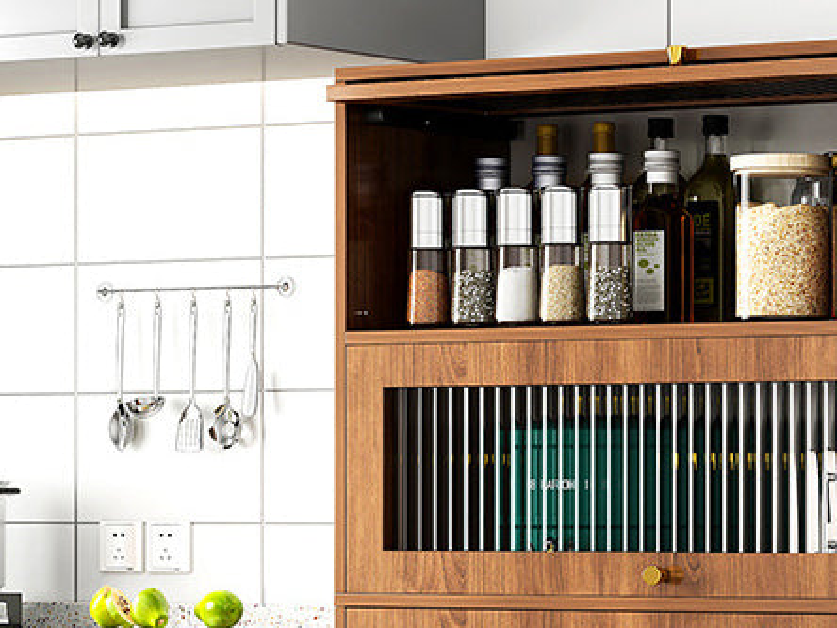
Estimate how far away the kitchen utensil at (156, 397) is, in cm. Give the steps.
Endpoints: (159, 295), (130, 413)
Real size: about 21.2 cm
Apparent size = sqrt((159 - 130)^2 + (413 - 295)^2) = 122 px
Focal length: about 4330 px
Distance = focal length * real size / apparent size = 4330 * 21.2 / 122 = 752.4 cm
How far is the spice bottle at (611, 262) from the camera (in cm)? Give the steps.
Endpoints: (609, 184), (609, 323)
Real size: about 20.1 cm
Apparent size = 323 - 184 = 139 px
Distance = focal length * real size / apparent size = 4330 * 20.1 / 139 = 626.1 cm
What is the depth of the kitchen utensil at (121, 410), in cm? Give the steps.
Endpoints: (122, 298), (121, 451)
Real size: about 26.7 cm
Apparent size = sqrt((122 - 121)^2 + (451 - 298)^2) = 153 px
Distance = focal length * real size / apparent size = 4330 * 26.7 / 153 = 755.6 cm
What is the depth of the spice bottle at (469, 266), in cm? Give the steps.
Endpoints: (472, 189), (472, 327)
Real size: about 20.4 cm
Apparent size = 327 - 189 = 138 px
Distance = focal length * real size / apparent size = 4330 * 20.4 / 138 = 640.1 cm
